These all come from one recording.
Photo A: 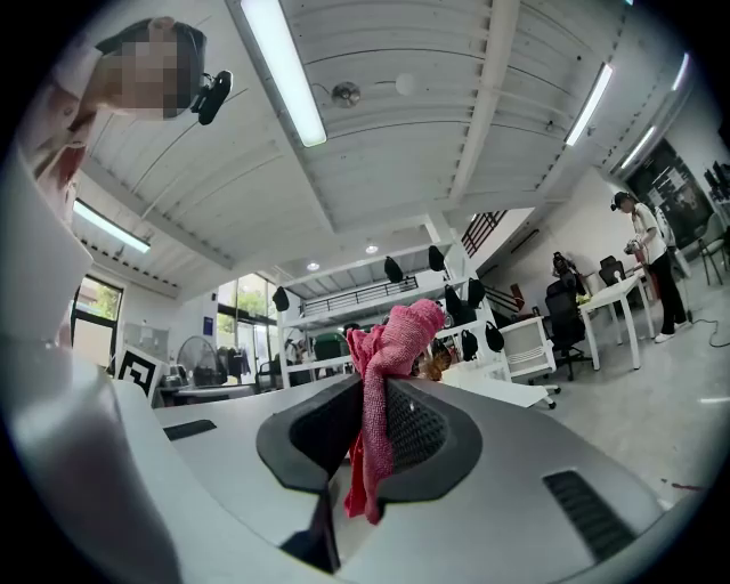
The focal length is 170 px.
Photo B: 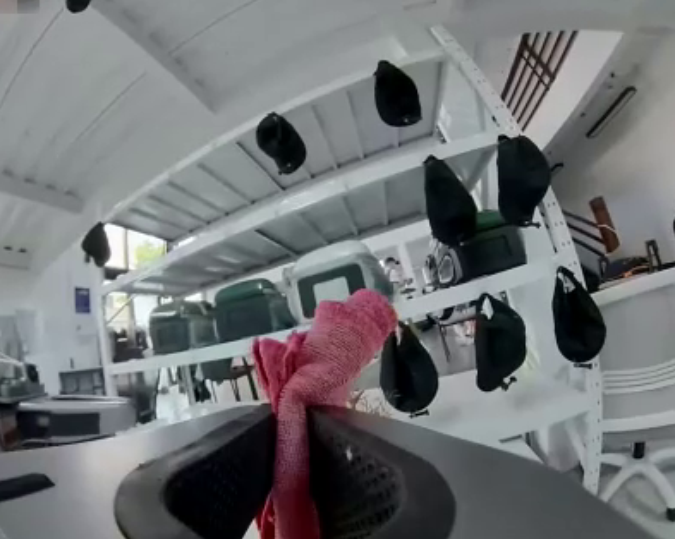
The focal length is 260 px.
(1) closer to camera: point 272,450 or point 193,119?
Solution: point 272,450
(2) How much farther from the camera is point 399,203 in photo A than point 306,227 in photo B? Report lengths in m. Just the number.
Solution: 1.29
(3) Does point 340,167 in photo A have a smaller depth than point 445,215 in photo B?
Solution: No.
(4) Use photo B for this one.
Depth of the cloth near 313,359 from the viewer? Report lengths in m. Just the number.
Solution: 0.10
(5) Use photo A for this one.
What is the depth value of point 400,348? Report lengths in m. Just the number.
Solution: 0.10
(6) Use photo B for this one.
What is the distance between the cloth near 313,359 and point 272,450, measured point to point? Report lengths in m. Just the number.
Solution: 0.04
